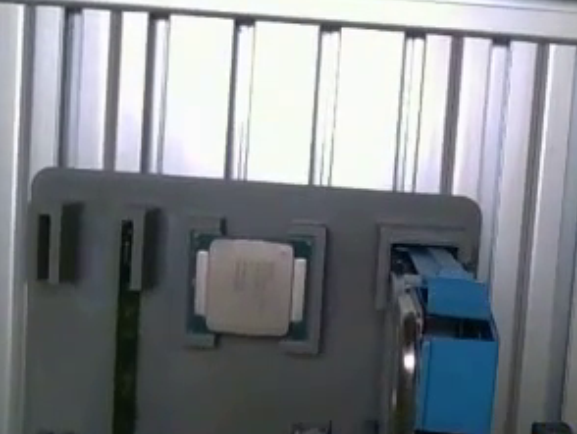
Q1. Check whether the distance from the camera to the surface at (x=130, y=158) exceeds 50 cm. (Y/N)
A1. N

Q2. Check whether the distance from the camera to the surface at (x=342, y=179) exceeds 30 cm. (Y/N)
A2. Y

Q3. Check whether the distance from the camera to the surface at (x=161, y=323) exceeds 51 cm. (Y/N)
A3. N

